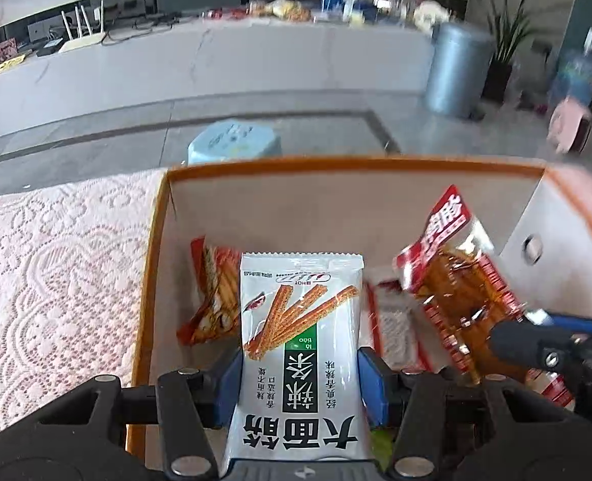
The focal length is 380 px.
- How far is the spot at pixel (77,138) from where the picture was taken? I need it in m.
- about 1.260m
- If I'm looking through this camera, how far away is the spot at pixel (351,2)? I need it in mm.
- about 1366mm
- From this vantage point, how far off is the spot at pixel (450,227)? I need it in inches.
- about 7.3in
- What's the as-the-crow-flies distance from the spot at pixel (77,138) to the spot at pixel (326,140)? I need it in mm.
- about 946mm
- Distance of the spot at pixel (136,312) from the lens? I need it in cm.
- about 28.0cm
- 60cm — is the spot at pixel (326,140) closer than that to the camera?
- no
